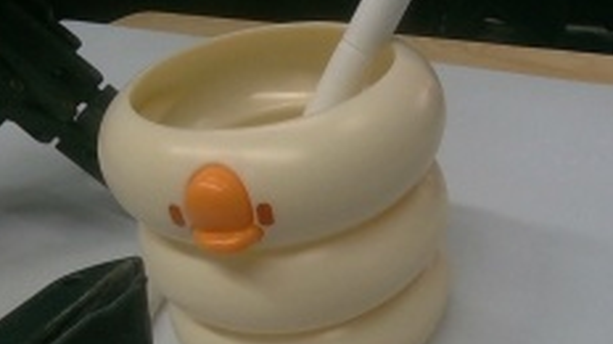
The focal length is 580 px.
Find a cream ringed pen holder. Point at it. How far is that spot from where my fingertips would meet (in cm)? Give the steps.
Where the fingertips would meet: at (417, 281), depth ~ 11.2 cm
Cream ringed pen holder: at (284, 202), depth ~ 13.8 cm
Ahead = object depth - fingertip depth = 13.8 - 11.2 = 2.6 cm
Right of the fingertips ~ -3.0 cm
Down from the fingertips ~ -1.7 cm
Distance = sqrt(ahead**2 + right**2 + down**2) = sqrt(2.6**2 + (-3.0)**2 + (-1.7)**2) = 4.3 cm
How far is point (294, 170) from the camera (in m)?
0.14
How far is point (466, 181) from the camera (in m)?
0.29
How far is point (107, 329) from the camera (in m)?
0.07
